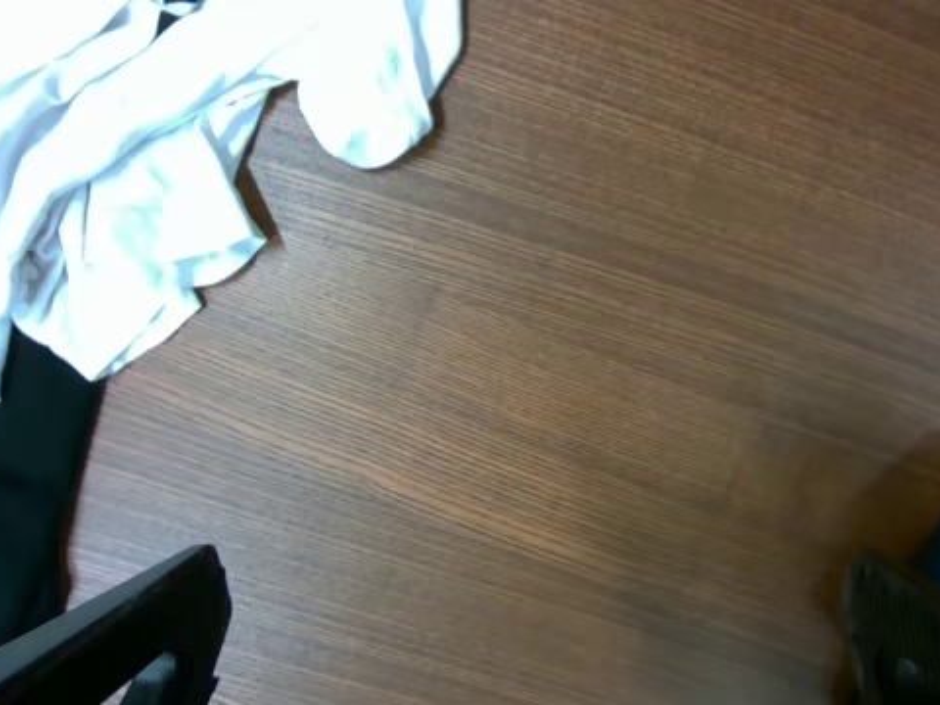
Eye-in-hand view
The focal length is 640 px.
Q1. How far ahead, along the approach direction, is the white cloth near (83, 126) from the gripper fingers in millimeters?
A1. 196 millimeters

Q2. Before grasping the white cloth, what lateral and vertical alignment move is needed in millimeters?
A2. left 184 millimeters; up 43 millimeters

